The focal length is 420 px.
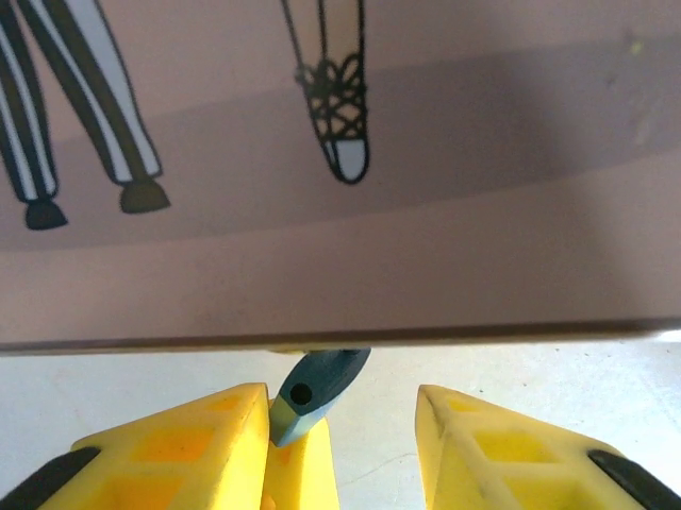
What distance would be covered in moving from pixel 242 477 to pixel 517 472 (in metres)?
0.04

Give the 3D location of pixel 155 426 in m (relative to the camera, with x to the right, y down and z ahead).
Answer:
(-0.031, 0.029, 0.071)

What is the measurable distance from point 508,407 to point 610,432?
33mm

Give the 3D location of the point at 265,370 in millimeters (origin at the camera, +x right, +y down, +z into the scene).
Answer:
(-29, 45, 164)

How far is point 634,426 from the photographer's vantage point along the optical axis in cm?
13.5

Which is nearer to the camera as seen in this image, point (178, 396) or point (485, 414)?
point (485, 414)

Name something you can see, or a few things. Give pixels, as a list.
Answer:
- pink illustrated box (341, 256)
- padlock (316, 386)

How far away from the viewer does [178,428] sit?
0.07 meters

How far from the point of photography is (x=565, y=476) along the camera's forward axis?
59 mm

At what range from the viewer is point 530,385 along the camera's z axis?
0.454 ft

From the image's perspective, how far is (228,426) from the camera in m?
0.07

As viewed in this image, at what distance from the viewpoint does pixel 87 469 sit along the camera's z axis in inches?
2.30

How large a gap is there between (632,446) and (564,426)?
0.071 ft

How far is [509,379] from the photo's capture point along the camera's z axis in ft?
0.46

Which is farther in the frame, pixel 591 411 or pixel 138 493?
pixel 591 411

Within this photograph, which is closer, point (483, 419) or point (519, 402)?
point (483, 419)

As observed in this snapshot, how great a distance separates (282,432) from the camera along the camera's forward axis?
0.10 m

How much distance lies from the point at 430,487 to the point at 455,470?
0.02 metres
